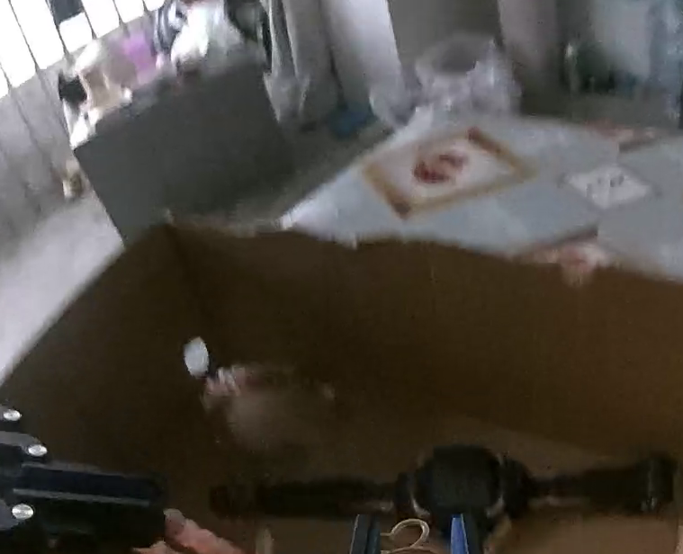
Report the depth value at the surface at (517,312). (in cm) 21.1 cm
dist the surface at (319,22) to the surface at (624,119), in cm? 102.5 cm
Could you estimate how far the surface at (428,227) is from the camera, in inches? 16.8 in
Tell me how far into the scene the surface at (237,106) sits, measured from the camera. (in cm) 148.5 cm
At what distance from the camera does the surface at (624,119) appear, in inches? 59.1 in
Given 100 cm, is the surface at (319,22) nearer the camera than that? nope
